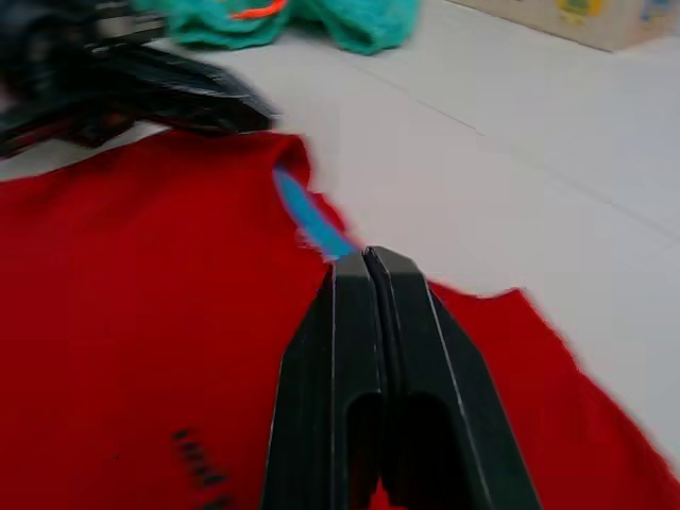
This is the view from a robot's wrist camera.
Operator: How do pixel (605, 408) and pixel (390, 33) compare, which is closer to the camera? Return JSON.
Robot: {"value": "pixel (605, 408)"}
Operator: Depth reading at pixel (43, 49)? Answer in mm. Return JSON.
Robot: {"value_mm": 161}
Operator: Which is farther out, pixel (340, 41) or pixel (204, 124)? Return JSON.
Robot: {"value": "pixel (340, 41)"}
Operator: What's the spatial distance between pixel (605, 408) and pixel (43, 49)? Answer in mm. Return JSON.
Robot: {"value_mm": 239}
